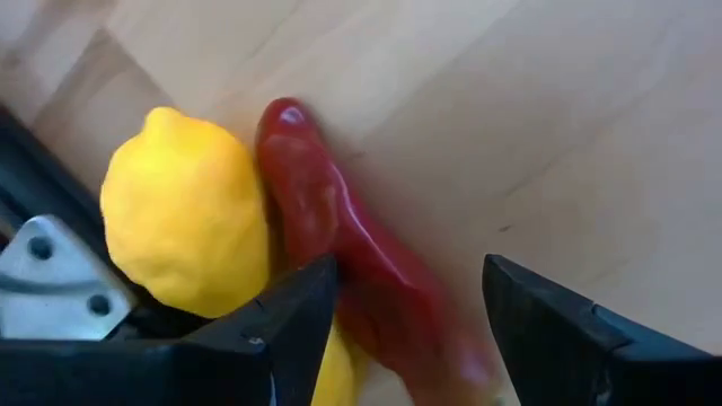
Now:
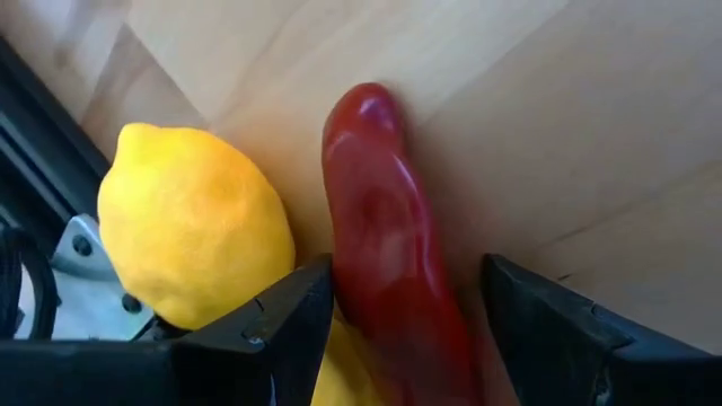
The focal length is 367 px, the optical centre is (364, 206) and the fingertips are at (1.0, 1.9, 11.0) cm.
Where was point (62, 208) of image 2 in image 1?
[10, 213]
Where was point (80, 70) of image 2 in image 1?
[38, 71]
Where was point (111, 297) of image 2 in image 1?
[70, 304]
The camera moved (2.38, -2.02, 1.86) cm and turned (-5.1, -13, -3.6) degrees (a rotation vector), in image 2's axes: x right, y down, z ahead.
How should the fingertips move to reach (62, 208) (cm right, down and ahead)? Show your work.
In image 1: (10, 213)
Lens distortion: small
Corrected for the turn = (10, 213) rotated by (5.1, 13, 3.6) degrees = (144, 165)
Parallax in x = 144 − 62 = 82 px
Pixels from centre = 144 − 364 = -220 px
Depth = (focal length × move right − pixels from centre × move ahead) / parallax = (367 × 2.38 − (-220) × 1.86) / 82 = (873.46 − (-409.2)) / 82 = 1282.66 / 82 = 15.6 cm
Right of the camera ≈ -13.0 cm
Down from the camera ≈ 0.1 cm
From the fingertips = (right, down, depth) − fingertips = (-13.0, 0.1, 15.6) − (1.0, 1.9, 11.0) = (-14.0, -1.8, 4.6) cm
Between the fingers? no
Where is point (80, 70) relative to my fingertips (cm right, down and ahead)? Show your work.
In image 1: (38, 71)
Lens distortion: small
Corrected for the turn = (38, 71) rotated by (5.1, 13, 3.6) degrees = (164, 40)
Parallax in x = 164 − 80 = 84 px
Pixels from centre = 164 − 364 = -200 px
Depth = (focal length × move right − pixels from centre × move ahead) / parallax = (367 × 2.38 − (-200) × 1.86) / 84 = (873.46 − (-372)) / 84 = 1245.46 / 84 = 14.8 cm
Right of the camera ≈ -11.6 cm
Down from the camera ≈ -5.6 cm
From the fingertips = (right, down, depth) − fingertips = (-11.6, -5.6, 14.8) − (1.0, 1.9, 11.0) = (-12.6, -7.5, 3.8) cm
Between the fingers? no
